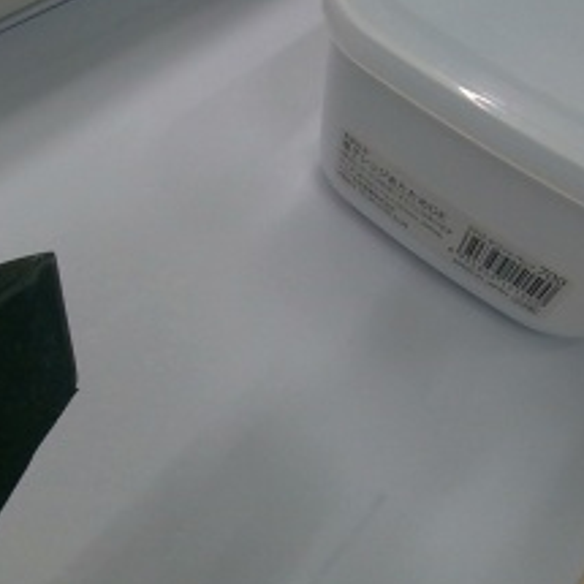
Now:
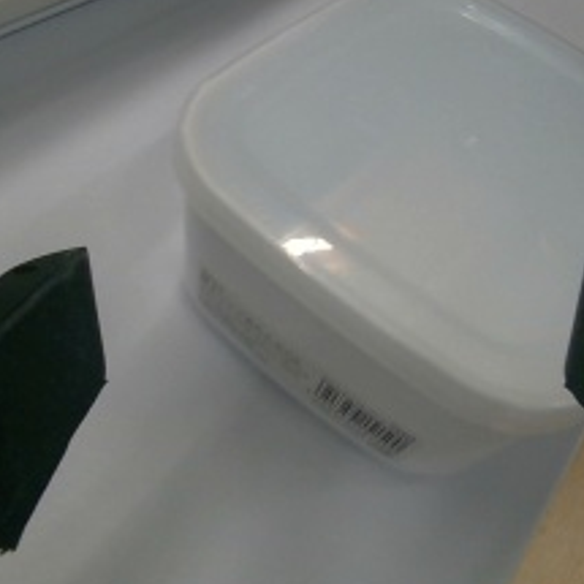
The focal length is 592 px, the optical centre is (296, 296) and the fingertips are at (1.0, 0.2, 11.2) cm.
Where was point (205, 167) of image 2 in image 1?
[358, 8]
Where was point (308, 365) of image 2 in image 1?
[454, 215]
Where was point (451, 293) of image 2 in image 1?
out of view
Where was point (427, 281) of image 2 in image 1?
out of view
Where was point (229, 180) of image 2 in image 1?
[382, 19]
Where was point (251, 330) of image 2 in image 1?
[393, 190]
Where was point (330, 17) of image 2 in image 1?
out of view
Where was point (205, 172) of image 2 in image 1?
[358, 12]
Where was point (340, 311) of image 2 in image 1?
[497, 131]
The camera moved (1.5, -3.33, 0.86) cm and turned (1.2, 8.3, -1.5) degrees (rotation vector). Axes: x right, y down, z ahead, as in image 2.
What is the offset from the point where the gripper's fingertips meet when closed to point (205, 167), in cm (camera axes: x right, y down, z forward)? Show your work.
In image 1: (358, 8)
Lens distortion: small
Corrected for the turn = (358, 8) rotated by (-1.2, -8.3, 1.5) degrees = (279, 25)
Disparity in y = 25 − 167 = -142 px
Pixels from centre = 25 − 296 = -271 px
Depth = (focal length × move down − pixels from centre × move ahead) / disparity = (592 × (-3.33) − (-271) × 0.86) / (-142) = (-1971.36 − (-233.06)) / (-142) = -1738.3 / (-142) = 12.2 cm
Right of the camera = (x − centre x) × depth / focal length = (205 − 296) × 12.2 / 592 = -1.9 cm
Down from the camera = (y − centre y) × depth / focal length = (167 − 296) × 12.2 / 592 = -2.7 cm
Offset = (right, down, depth) − fingertips = (-1.9, -2.7, 12.2) − (1.0, 0.2, 11.2) = (-2.9, -2.9, 1.0) cm
Would the fingertips close on that exact spot? no
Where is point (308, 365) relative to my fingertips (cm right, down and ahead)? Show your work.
In image 1: (454, 215)
Lens distortion: small
Corrected for the turn = (454, 215) rotated by (-1.2, -8.3, 1.5) degrees = (367, 233)
Disparity in y = 233 − 365 = -132 px
Pixels from centre = 233 − 296 = -63 px
Depth = (focal length × move down − pixels from centre × move ahead) / disparity = (592 × (-3.33) − (-63) × 0.86) / (-132) = (-1971.36 − (-54.18)) / (-132) = -1917.18 / (-132) = 14.5 cm
Right of the camera = (x − centre x) × depth / focal length = (308 − 296) × 14.5 / 592 = 0.3 cm
Down from the camera = (y − centre y) × depth / focal length = (365 − 296) × 14.5 / 592 = 1.7 cm
Offset = (right, down, depth) − fingertips = (0.3, 1.7, 14.5) − (1.0, 0.2, 11.2) = (-0.7, 1.5, 3.3) cm
Would the fingertips close on that exact spot? no
